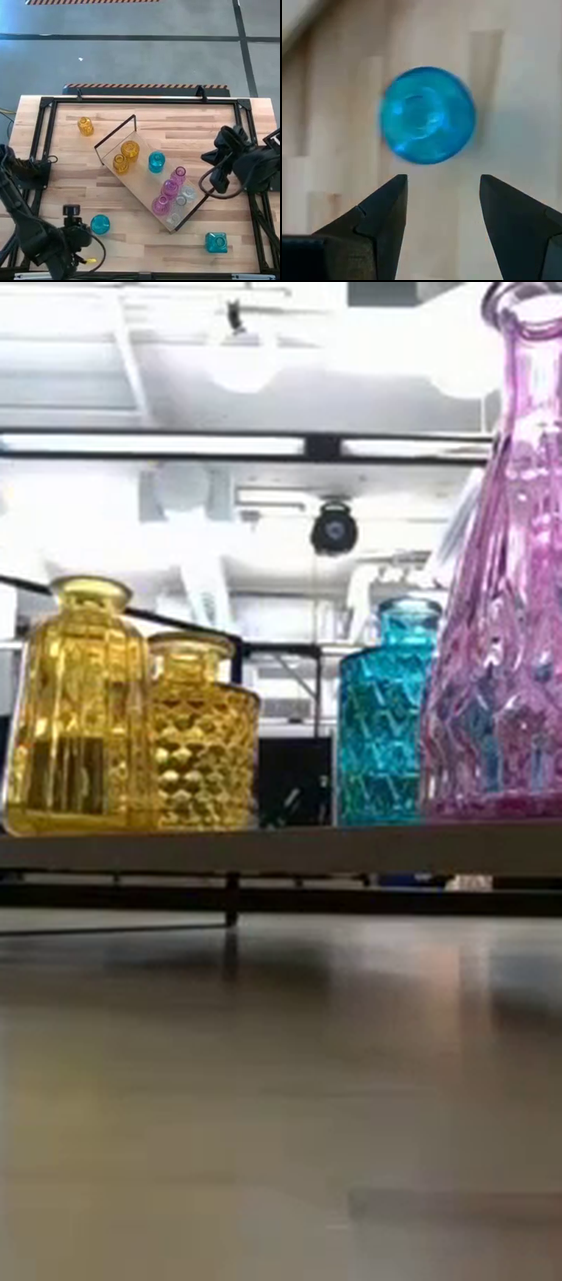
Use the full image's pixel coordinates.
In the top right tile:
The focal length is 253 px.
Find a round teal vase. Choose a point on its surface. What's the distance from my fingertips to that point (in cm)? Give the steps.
Where the fingertips would meet: at (447, 186), depth ≈ 11.0 cm
Round teal vase: at (427, 115), depth ≈ 16.1 cm
Forward = object depth - fingertip depth = 16.1 - 11.0 = 5.1 cm
Right of the fingertips ≈ -0.8 cm
Down from the fingertips ≈ -3.6 cm
Distance = √(forward² + right² + down²) = √(5.1² + (-0.8)² + (-3.6)²) = 6.3 cm
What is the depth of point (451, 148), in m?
0.168
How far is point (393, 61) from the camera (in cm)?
26.9
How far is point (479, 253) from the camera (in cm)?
24.5
